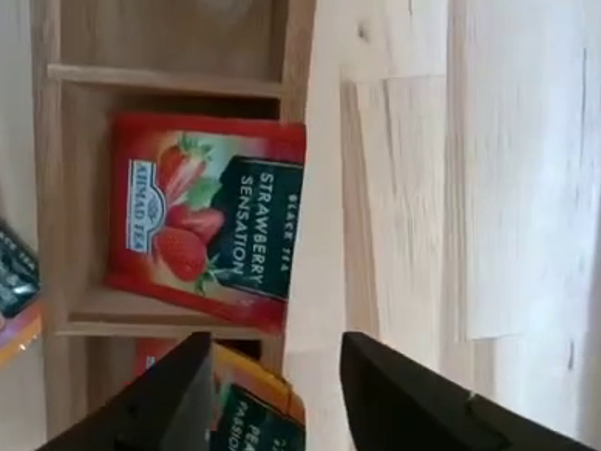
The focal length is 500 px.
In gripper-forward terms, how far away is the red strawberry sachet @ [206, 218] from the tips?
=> Approximately 6.5 centimetres
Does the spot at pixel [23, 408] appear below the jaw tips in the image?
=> Yes
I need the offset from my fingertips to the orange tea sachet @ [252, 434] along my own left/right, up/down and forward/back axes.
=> 0.6 centimetres left; 5.4 centimetres down; 3.8 centimetres forward
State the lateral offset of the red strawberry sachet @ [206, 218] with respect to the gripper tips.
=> 2.1 centimetres left
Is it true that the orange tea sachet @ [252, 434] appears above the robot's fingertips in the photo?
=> No
